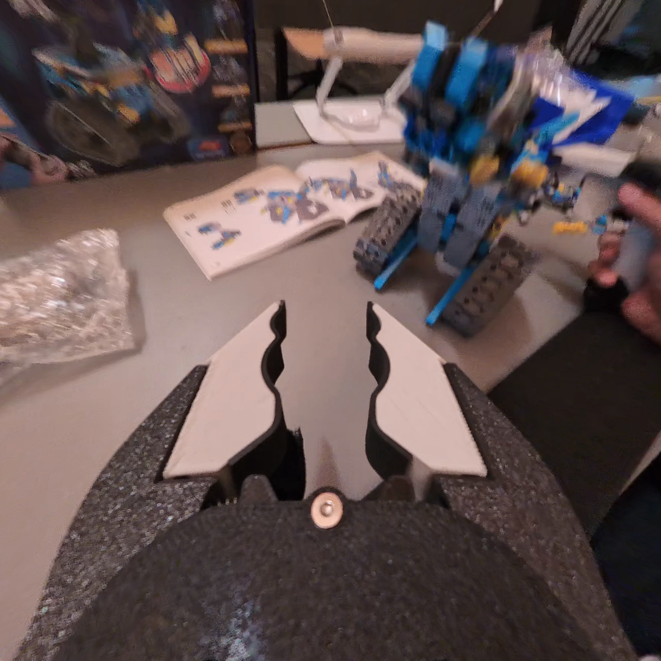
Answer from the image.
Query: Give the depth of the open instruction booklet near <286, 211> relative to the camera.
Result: 34.3 cm or so.
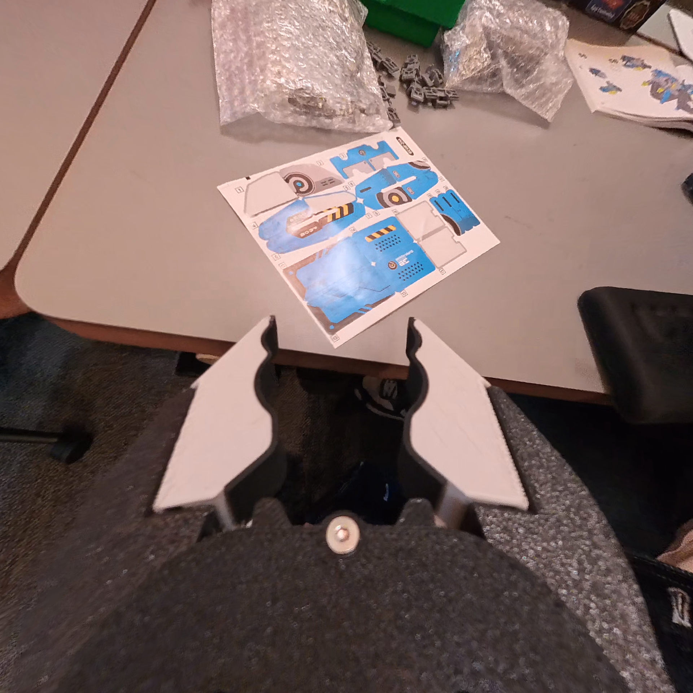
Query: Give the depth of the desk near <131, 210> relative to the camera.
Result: 16.9 cm or so.
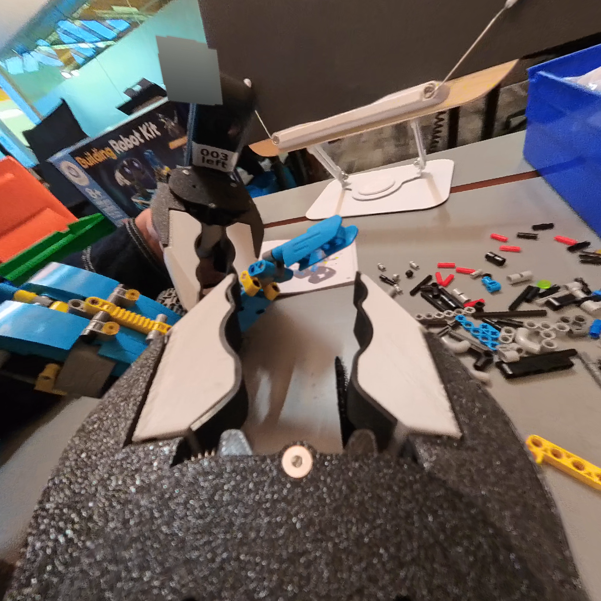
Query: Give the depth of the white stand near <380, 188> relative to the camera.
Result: 41.6 cm or so.
